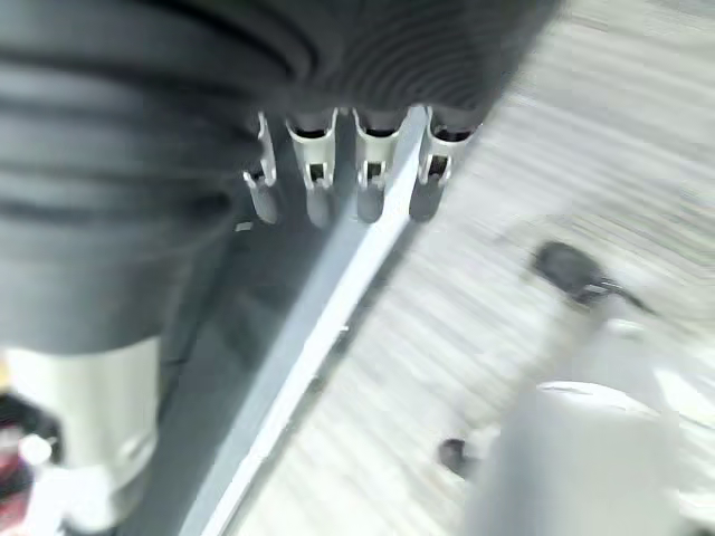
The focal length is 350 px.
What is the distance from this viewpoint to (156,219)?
6.5 centimetres

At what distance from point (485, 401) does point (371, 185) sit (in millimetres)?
696

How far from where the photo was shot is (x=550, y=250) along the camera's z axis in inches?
26.20

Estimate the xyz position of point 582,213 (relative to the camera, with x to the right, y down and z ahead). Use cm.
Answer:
(44.2, -13.0, 64.8)

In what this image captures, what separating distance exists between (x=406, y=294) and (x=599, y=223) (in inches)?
15.41

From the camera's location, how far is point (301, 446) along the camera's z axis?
969 millimetres

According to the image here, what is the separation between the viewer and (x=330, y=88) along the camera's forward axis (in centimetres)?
6.8

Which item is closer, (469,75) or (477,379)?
(469,75)

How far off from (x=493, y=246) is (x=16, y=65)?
0.778 m

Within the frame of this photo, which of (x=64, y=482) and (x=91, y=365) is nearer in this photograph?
(x=91, y=365)

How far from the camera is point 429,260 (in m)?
0.811

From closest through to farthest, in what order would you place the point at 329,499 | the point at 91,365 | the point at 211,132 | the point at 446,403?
the point at 211,132 → the point at 91,365 → the point at 446,403 → the point at 329,499

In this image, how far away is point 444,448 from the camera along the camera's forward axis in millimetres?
673

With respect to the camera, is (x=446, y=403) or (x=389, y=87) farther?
(x=446, y=403)

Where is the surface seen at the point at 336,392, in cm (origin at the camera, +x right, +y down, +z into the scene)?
(-1.0, 28.1, 92.3)

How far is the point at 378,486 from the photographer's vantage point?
0.850 m

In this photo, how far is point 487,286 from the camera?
73.7 cm

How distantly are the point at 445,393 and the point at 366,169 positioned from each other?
0.719 metres

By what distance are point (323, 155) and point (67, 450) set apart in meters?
0.146

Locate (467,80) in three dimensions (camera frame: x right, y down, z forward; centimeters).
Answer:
(2.7, -4.3, 7.5)

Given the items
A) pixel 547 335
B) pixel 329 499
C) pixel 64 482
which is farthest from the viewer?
pixel 329 499

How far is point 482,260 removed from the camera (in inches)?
29.33

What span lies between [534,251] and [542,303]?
10.0 centimetres
